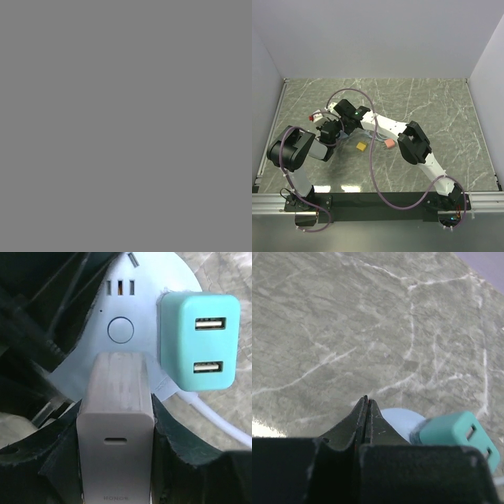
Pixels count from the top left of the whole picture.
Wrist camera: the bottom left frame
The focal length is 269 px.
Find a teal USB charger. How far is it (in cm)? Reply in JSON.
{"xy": [199, 342], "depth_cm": 12.3}
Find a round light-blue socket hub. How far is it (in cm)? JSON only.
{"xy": [140, 280], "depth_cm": 15.3}
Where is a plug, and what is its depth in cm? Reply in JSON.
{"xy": [114, 409], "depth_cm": 10.0}
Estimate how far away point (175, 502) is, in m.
0.07
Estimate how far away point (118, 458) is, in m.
0.10
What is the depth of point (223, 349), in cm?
12.3
